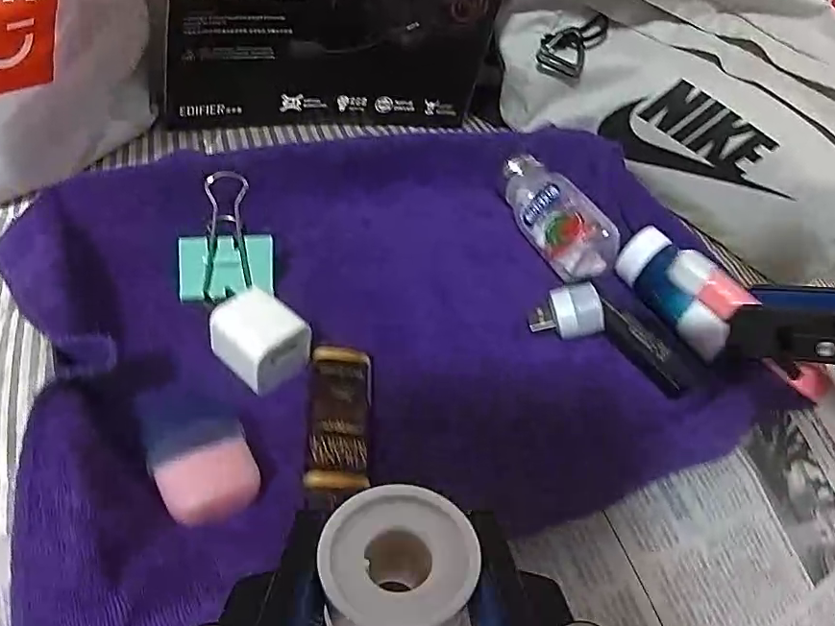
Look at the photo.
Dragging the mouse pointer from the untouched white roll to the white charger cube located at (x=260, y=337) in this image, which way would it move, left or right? left
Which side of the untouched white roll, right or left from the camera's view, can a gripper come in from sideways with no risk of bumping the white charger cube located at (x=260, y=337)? right
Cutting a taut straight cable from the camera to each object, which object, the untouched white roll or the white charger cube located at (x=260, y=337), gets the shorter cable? the untouched white roll
